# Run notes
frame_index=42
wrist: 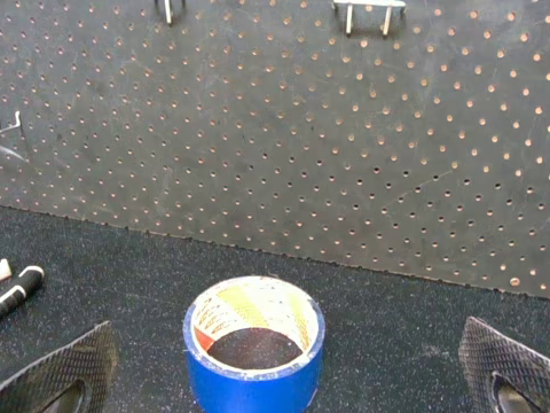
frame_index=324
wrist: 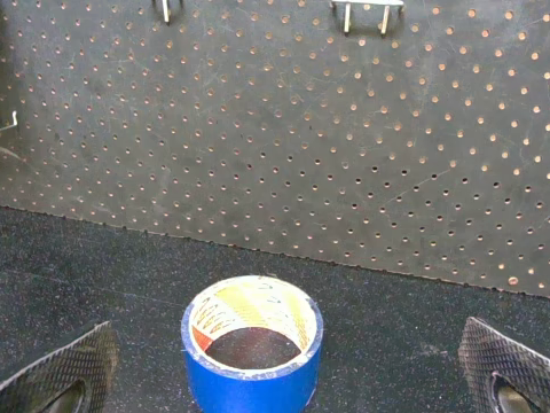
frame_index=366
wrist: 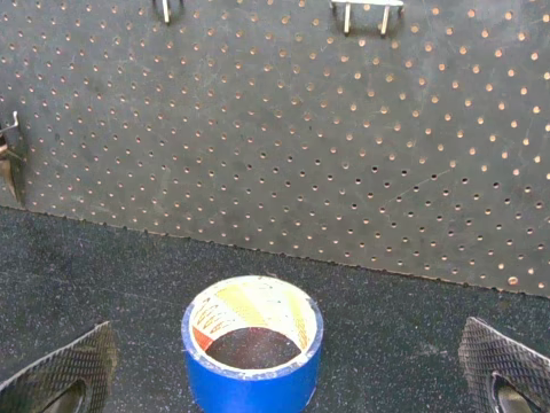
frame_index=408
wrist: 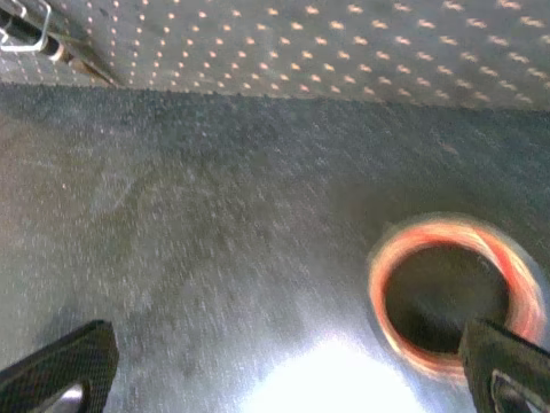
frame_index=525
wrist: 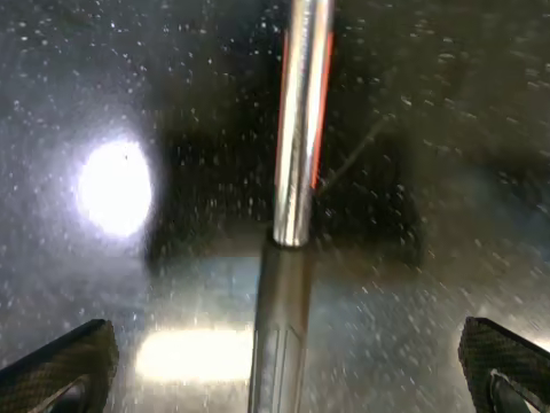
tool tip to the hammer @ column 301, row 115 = 0.057 m
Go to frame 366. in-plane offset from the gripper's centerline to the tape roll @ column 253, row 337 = left: 0.031 m, down: 0.155 m
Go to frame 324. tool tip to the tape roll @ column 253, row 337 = 0.210 m
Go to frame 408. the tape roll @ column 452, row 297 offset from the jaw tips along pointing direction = 0.114 m
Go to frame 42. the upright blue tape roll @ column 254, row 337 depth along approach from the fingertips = 0.139 m
